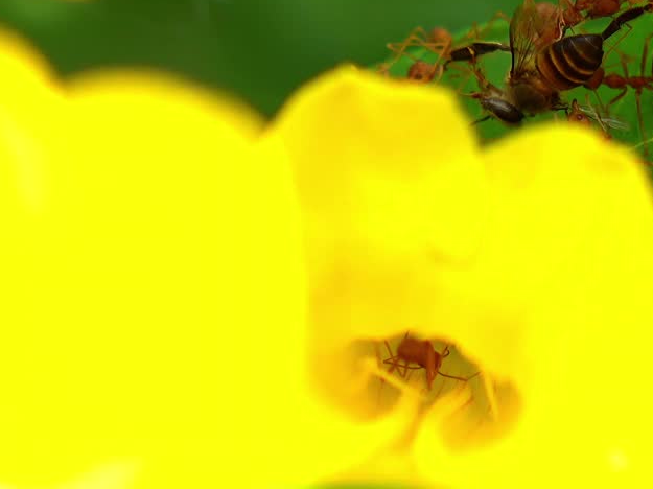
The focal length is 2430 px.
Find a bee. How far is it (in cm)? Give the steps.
Pixel: (540, 61)
Endpoints: (473, 95), (646, 8)
Apparent span = √((646 - 473)² + (95 - 8)²) = 194 px
Real span ≈ 1.1 cm
Depth = focal length · real span / apparent span = 2430 · 1.1 / 194 = 13.8 cm
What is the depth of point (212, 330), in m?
0.103
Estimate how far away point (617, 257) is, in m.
0.108
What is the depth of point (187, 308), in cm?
10.3
